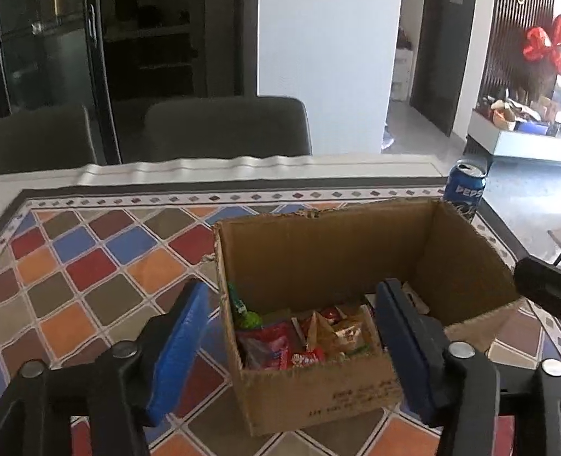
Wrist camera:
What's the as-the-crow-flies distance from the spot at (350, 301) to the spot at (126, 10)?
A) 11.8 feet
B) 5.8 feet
A
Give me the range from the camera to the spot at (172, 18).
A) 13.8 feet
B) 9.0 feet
B
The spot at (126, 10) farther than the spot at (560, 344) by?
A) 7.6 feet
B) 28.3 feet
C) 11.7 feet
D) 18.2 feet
A
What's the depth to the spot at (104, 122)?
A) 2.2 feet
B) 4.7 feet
B
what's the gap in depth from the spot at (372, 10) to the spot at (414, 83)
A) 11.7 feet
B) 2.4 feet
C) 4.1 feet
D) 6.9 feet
D
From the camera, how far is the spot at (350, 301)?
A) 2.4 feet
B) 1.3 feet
B
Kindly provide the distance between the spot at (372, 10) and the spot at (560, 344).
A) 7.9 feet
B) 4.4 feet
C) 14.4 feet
B
